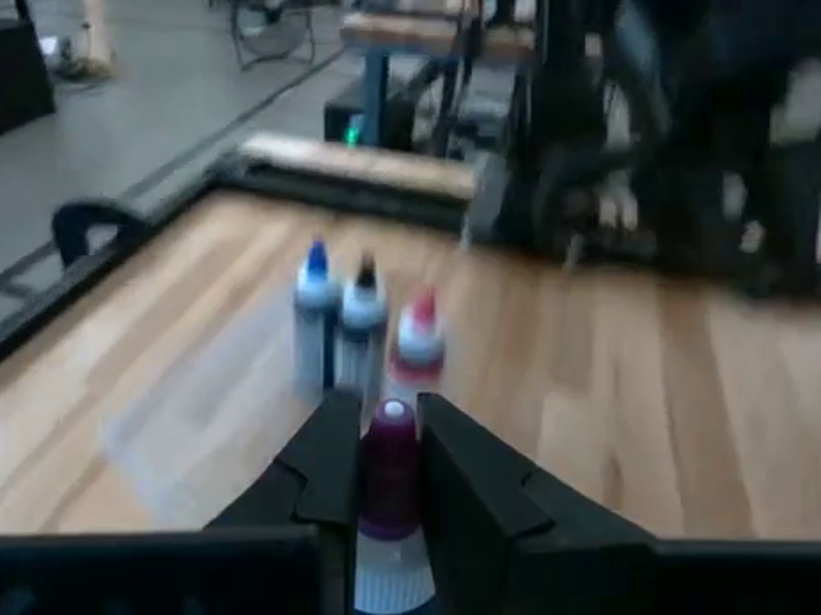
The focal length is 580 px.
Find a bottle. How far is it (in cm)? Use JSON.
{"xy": [314, 291], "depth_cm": 40.0}
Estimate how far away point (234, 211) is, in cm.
71.4
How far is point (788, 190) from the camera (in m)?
0.297
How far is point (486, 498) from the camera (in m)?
0.069
